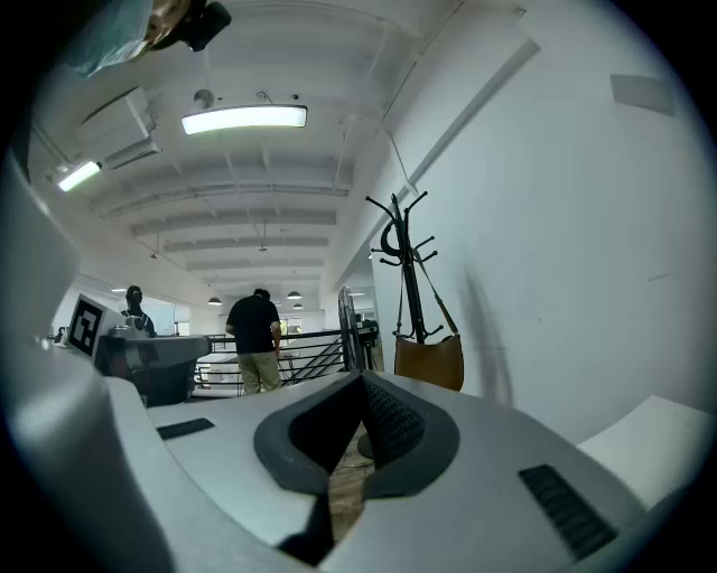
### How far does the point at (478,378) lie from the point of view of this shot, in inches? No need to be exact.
29 in

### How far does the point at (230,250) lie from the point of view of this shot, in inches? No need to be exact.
164 in

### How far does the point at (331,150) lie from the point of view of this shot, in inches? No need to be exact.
83 in

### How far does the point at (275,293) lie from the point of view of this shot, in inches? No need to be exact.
225 in

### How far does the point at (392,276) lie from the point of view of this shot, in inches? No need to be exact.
65 in

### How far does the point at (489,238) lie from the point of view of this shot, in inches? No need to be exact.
27 in

